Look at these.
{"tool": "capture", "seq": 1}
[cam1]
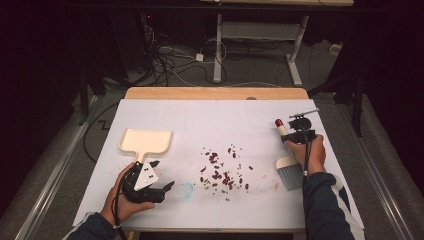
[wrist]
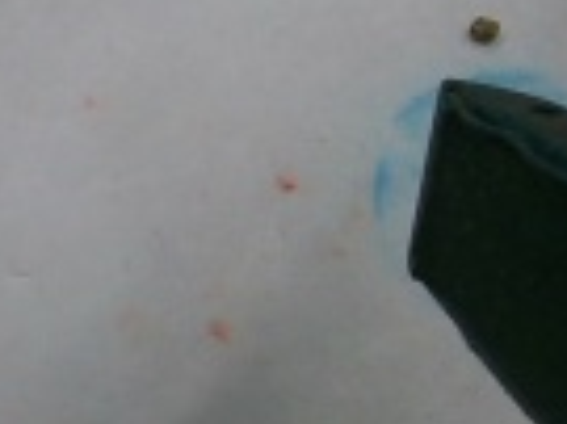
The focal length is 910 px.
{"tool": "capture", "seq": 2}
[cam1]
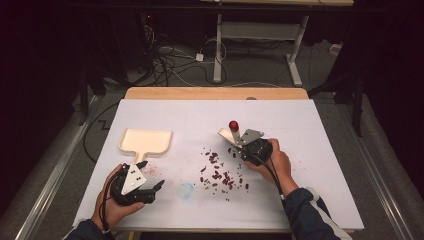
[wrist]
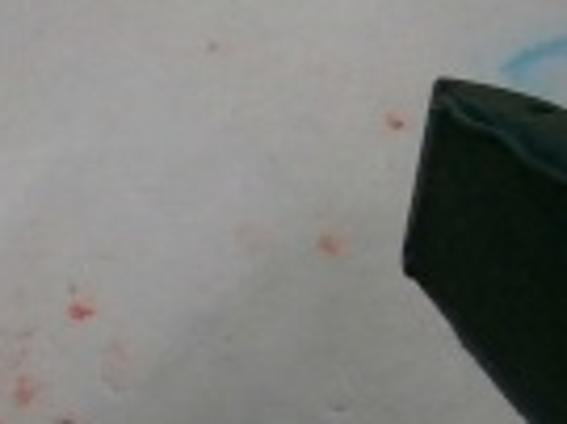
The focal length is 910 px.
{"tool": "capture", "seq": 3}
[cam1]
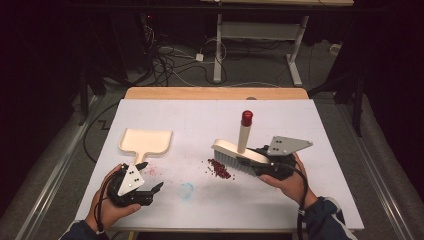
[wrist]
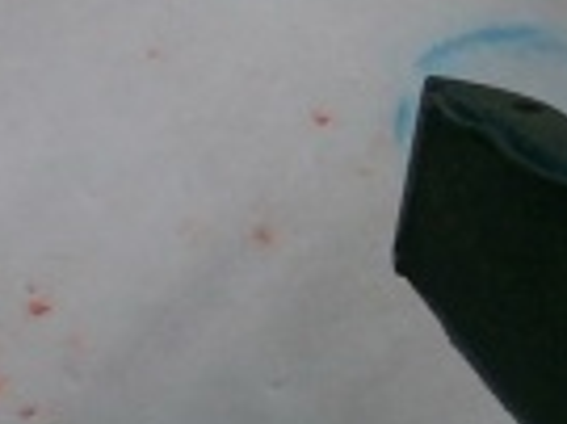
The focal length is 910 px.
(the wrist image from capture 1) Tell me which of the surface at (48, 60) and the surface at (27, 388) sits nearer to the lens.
The surface at (27, 388).
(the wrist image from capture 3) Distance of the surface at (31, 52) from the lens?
8.2 inches.
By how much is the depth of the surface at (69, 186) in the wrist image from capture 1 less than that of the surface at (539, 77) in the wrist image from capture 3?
1.2 inches.
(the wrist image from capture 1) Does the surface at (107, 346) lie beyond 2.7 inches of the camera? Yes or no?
Yes.
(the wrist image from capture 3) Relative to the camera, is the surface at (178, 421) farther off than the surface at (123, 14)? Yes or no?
No.
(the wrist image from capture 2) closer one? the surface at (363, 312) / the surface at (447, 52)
The surface at (363, 312).
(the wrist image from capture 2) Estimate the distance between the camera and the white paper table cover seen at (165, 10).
8.0 inches.
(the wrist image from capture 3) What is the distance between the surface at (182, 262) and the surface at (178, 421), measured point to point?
1.3 inches.
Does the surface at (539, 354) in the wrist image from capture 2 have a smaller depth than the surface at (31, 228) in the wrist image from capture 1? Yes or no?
Yes.
